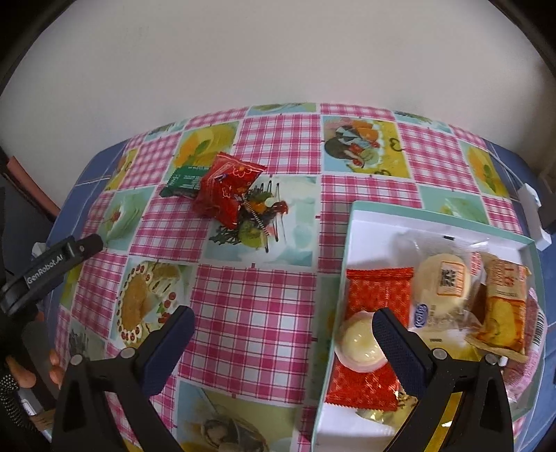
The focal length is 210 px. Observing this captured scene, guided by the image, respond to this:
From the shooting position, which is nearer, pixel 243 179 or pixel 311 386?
pixel 311 386

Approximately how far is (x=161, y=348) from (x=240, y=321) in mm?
121

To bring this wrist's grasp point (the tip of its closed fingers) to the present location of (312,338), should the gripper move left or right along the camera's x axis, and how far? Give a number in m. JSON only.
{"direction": "right", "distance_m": 0.026}

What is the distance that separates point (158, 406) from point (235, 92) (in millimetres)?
472

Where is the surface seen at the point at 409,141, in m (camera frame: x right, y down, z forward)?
(0.192, -0.154, 0.251)

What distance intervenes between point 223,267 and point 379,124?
300 millimetres

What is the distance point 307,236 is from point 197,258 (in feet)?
0.396

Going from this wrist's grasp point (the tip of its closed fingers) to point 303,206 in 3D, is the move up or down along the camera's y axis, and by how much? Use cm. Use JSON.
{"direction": "up", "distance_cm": 7.9}

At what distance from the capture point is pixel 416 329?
137 millimetres

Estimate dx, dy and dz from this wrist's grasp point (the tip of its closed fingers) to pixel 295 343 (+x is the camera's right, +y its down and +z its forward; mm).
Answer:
(11, 49, 43)

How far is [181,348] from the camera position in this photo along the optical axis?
8.5 centimetres

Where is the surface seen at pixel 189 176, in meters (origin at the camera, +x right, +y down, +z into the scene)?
(-0.117, -0.087, 0.246)

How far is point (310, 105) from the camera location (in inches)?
11.90

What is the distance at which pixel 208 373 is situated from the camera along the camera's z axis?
0.548 feet

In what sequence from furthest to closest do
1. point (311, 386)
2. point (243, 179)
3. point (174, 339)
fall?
1. point (243, 179)
2. point (311, 386)
3. point (174, 339)

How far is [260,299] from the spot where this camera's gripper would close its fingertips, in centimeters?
6.8

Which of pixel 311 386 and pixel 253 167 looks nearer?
pixel 311 386

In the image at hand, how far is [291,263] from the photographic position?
20.5 cm

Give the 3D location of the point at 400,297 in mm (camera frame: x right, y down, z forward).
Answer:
(97, 43, 152)

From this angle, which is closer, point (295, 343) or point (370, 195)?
point (295, 343)

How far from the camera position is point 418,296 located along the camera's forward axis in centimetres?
14.6

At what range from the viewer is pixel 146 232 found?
25.2 centimetres

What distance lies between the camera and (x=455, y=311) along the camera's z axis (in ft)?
0.392

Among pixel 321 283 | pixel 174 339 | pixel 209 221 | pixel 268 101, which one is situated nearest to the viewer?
pixel 174 339

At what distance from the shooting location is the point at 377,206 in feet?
0.620

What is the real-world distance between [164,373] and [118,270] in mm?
245

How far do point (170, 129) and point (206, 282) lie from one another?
342 millimetres
